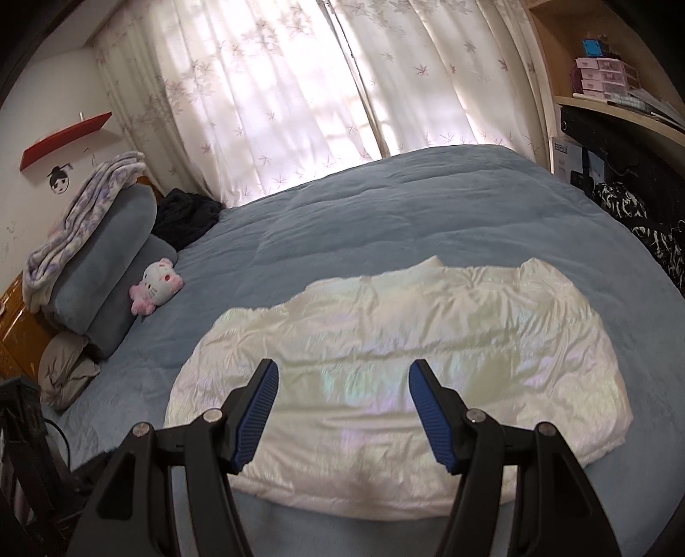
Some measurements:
Let me check the distance from the blue bed at (428, 206) to the white jacket at (398, 369). 48.9 cm
Of the blue bed at (428, 206) and the white jacket at (398, 369), which has the smaller depth? The white jacket
Depth to point (383, 317), please. 31.8 cm
Calculate the distance from point (383, 317) to point (197, 228). 123.1 cm
